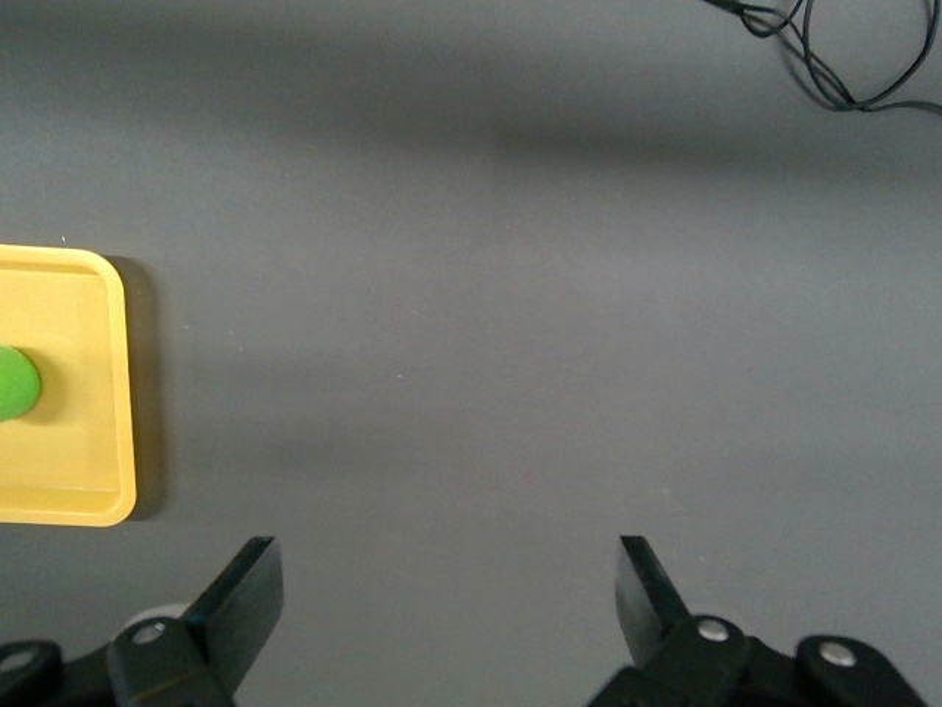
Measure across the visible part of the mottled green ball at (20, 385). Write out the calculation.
True size ≈ 5.9 cm
Opposite edges: (20, 352), (20, 416)
Size in the image = 416 - 352 = 64 px
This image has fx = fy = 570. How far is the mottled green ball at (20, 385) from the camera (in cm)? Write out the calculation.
Distance from the camera = focal length * true size / size in the image = 570 * 5.9 / 64 = 52.5 cm
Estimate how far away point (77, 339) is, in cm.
53.5
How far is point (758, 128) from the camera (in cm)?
51.1
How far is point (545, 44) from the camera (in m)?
0.496
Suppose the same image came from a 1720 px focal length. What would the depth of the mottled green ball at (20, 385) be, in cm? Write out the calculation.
Distance from the camera = focal length * true size / size in the image = 1720 * 5.9 / 64 = 158.6 cm
